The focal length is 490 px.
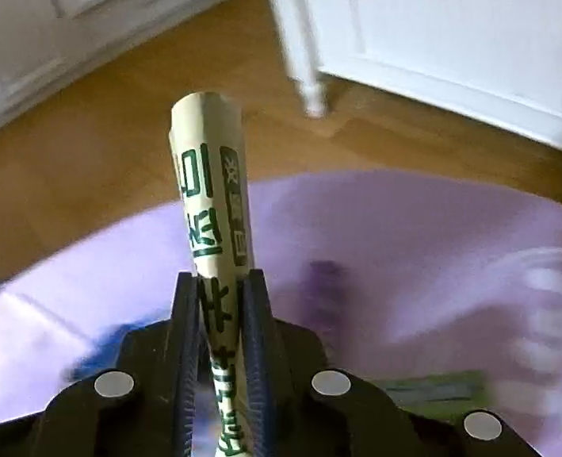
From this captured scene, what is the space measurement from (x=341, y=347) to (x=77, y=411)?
211 mm

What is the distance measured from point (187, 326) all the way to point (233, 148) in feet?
0.15

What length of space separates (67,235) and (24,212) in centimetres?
24.6

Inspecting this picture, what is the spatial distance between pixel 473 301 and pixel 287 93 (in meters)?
1.38

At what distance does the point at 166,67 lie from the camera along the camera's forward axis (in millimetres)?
1888

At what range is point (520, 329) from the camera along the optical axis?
24.9cm

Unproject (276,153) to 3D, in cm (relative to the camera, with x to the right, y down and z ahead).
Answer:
(-1.2, -20.5, 133.9)

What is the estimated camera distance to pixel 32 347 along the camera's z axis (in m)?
0.30

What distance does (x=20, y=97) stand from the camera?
5.993 feet

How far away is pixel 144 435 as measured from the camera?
0.250 feet

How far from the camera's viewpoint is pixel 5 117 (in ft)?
5.96

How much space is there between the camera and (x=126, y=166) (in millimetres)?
1434

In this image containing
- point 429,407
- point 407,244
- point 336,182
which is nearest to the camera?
point 429,407

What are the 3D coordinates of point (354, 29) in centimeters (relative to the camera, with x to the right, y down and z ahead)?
(19.1, -47.9, 112.7)

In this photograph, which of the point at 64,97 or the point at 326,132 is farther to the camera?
the point at 64,97

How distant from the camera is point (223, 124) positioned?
120mm

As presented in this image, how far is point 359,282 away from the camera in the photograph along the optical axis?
296mm

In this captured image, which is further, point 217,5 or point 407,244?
point 217,5

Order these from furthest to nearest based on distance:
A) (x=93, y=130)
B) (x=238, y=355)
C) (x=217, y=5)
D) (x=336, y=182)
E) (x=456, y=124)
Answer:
(x=217, y=5)
(x=93, y=130)
(x=456, y=124)
(x=336, y=182)
(x=238, y=355)

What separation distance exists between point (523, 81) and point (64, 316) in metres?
0.94

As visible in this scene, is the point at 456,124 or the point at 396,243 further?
the point at 456,124

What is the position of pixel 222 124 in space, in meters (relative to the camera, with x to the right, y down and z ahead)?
(-0.014, -0.026, 0.120)

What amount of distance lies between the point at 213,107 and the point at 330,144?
4.039ft
